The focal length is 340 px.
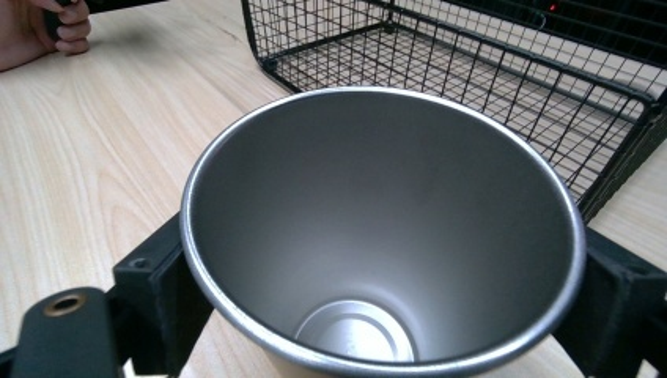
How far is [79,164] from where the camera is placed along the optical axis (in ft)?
0.815

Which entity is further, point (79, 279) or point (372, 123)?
point (79, 279)

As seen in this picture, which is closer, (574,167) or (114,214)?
(114,214)

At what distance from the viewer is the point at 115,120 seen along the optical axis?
0.950 ft

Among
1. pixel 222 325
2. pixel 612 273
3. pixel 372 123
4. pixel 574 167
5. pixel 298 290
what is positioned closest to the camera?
pixel 612 273

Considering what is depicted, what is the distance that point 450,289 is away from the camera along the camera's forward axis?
4.13 inches

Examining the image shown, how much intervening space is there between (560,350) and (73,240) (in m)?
0.267

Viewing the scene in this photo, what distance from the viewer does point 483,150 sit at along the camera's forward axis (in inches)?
3.55

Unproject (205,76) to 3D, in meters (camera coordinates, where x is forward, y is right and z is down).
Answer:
(0.349, -0.131, -0.115)

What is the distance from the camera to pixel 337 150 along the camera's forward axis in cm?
10.7

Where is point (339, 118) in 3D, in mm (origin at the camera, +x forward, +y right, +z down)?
(101, 2, -21)

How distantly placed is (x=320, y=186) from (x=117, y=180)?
0.630ft

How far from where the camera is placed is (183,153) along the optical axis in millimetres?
259

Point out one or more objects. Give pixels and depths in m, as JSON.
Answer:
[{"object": "cup", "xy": [378, 213], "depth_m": 0.123}]

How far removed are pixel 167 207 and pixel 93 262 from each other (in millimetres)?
50

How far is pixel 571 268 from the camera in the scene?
62 mm

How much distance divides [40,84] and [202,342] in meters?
0.331

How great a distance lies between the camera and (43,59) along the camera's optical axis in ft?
1.217
